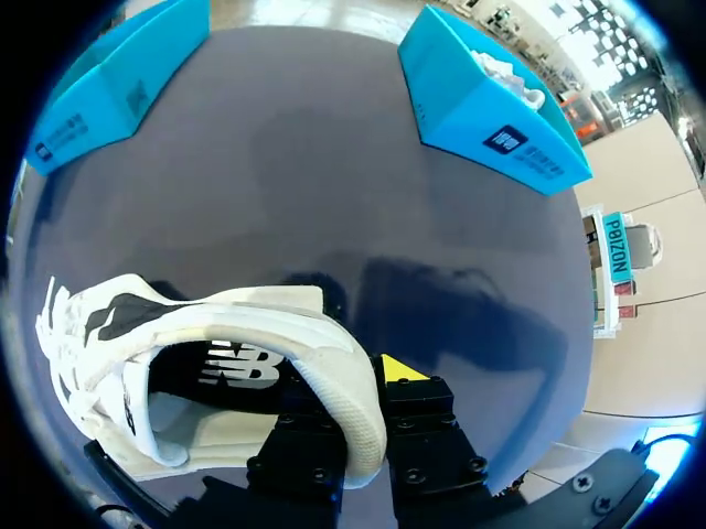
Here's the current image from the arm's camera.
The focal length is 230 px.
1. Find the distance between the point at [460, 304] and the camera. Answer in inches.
10.2 in
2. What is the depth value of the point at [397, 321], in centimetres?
22.9 cm
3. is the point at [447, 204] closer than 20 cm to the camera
No
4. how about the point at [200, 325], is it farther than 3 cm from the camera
Yes
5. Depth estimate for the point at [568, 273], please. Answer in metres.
0.391 m
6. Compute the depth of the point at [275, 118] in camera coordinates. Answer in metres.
0.215 m
